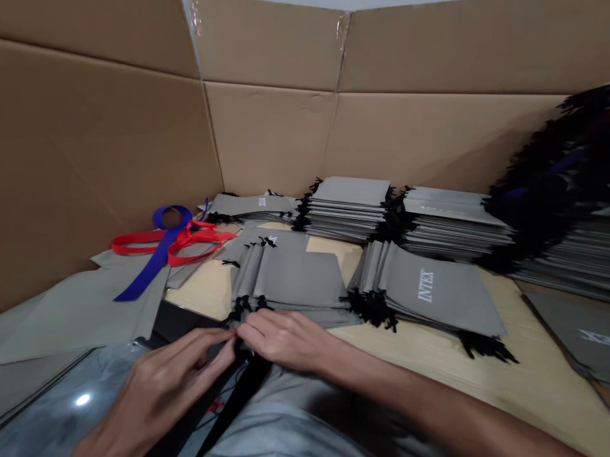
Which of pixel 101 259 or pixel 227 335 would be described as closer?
pixel 227 335

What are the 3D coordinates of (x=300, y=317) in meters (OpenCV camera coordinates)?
(-0.007, 0.160, 0.274)

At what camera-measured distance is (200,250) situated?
0.458 metres

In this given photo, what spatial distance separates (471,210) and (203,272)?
63.2 cm

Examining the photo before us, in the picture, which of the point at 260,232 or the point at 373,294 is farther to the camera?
the point at 260,232

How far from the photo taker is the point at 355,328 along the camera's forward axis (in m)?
0.332

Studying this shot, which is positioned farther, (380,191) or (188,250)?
(380,191)

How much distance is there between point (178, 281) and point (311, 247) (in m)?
0.304

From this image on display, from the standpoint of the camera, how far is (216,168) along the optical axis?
0.646m

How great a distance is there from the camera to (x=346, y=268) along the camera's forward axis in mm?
456

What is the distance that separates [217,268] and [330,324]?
0.257 metres

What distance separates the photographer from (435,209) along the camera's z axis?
0.492 meters

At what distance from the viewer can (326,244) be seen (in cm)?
53.4

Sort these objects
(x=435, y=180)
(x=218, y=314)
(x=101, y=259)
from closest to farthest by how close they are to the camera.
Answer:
(x=218, y=314)
(x=101, y=259)
(x=435, y=180)

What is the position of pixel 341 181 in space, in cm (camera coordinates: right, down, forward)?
(10.7, -18.7, 60.1)

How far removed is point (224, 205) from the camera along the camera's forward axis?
0.605 metres

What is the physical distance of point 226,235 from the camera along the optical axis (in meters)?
0.515

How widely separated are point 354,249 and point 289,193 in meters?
0.381

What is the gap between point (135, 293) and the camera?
32.5 cm

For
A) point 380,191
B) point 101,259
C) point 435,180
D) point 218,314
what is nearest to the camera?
point 218,314

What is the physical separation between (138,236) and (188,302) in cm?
23.6

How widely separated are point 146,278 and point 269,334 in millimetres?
280

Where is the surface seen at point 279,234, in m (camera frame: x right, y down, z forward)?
(-0.074, 0.022, 0.550)
